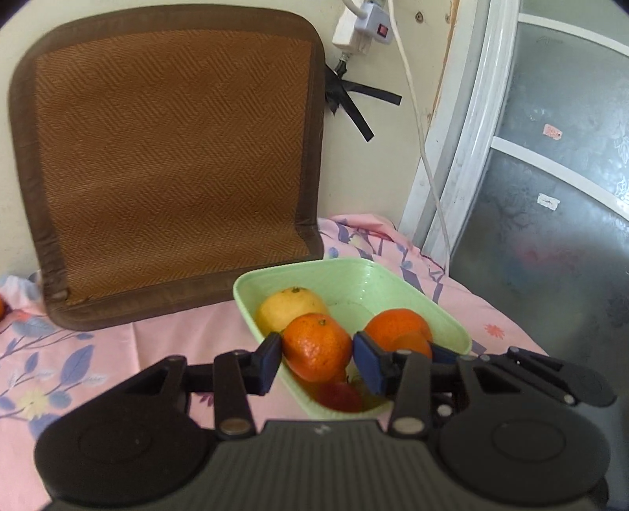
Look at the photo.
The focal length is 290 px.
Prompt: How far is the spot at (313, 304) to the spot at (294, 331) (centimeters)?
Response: 8.8

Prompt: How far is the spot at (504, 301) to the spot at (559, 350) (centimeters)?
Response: 14.8

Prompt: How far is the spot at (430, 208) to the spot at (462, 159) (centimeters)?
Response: 12.2

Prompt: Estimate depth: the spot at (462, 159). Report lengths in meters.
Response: 0.483

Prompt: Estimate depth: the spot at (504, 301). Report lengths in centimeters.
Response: 46.7

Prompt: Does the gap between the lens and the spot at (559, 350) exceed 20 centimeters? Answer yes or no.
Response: Yes.

